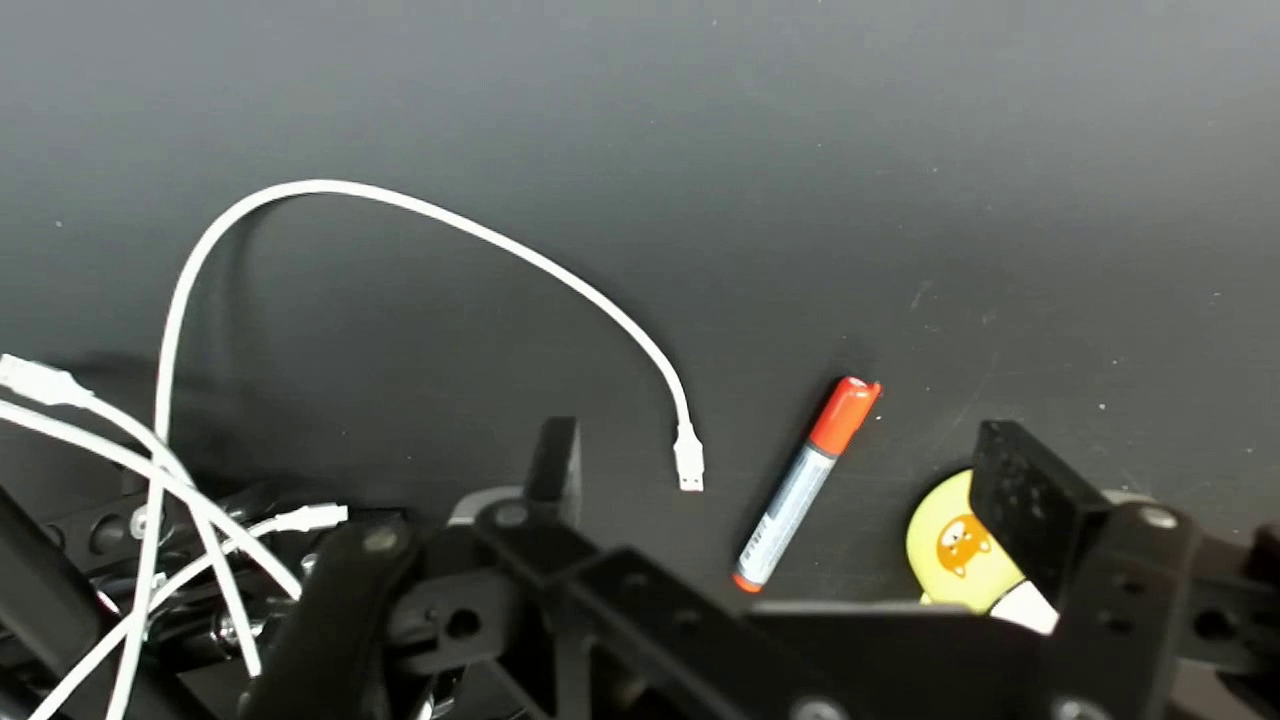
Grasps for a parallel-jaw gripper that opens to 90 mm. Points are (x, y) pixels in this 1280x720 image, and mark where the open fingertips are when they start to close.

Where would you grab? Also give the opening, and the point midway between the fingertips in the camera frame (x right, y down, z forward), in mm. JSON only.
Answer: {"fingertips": [[762, 475], [825, 495]], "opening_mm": 38, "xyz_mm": [80, 65, 388]}

